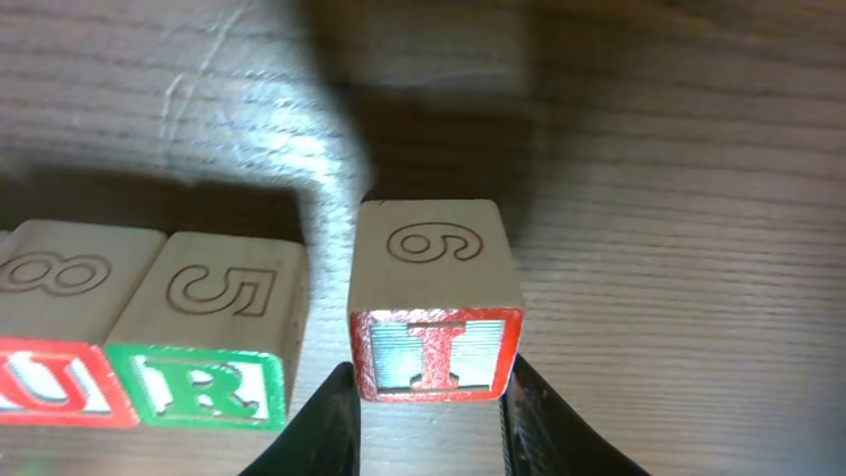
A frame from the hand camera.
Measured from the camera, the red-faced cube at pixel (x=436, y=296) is 7 cm away.
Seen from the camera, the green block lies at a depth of 8 cm.
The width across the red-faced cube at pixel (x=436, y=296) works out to 3 cm.
